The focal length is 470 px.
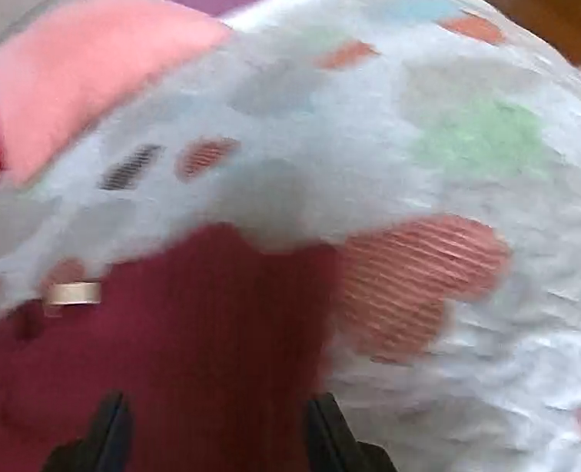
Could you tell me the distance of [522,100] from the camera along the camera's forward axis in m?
0.31

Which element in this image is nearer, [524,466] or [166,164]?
[524,466]

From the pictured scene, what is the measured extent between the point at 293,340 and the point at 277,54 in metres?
0.41

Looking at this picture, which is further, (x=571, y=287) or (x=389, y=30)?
(x=389, y=30)

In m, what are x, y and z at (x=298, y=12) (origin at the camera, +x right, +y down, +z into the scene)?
(0.022, -0.328, 0.640)

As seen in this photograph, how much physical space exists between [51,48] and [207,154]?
1.395 ft

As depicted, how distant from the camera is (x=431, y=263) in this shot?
0.814 feet

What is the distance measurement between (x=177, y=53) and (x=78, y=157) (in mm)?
225

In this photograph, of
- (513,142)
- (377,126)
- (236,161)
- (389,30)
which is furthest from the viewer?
(389,30)

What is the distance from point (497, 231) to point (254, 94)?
32.3 cm

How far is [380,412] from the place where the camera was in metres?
0.20

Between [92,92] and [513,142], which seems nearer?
[513,142]

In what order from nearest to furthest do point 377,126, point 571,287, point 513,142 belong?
point 571,287 → point 513,142 → point 377,126

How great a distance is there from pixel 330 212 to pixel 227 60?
0.39 m

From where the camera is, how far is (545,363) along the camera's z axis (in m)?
0.18

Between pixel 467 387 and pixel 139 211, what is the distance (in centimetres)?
33.2

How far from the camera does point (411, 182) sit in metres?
0.29

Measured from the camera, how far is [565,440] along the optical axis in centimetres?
15.8

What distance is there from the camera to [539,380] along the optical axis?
0.18m

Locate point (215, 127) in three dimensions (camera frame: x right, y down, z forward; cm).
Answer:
(-7.5, -11.2, 47.4)

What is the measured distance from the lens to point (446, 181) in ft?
0.92

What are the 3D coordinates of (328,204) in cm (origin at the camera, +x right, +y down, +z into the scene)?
(2.6, -2.1, 31.6)

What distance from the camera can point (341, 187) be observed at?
321 millimetres
